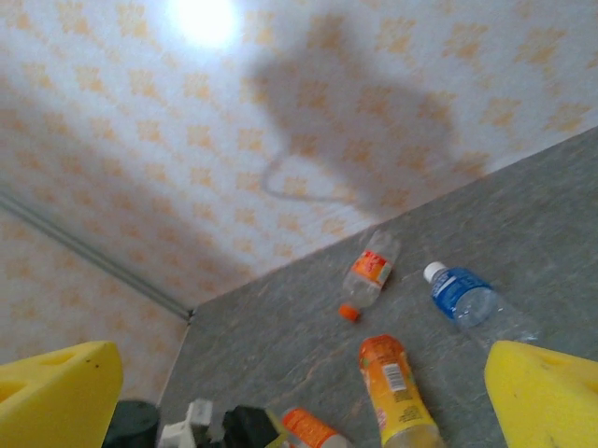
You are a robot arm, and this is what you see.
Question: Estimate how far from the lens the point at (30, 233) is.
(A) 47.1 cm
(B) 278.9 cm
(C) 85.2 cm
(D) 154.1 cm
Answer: C

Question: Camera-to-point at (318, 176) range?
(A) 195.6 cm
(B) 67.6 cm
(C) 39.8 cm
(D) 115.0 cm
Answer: B

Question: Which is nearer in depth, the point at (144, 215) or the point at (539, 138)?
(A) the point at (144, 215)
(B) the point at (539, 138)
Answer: B

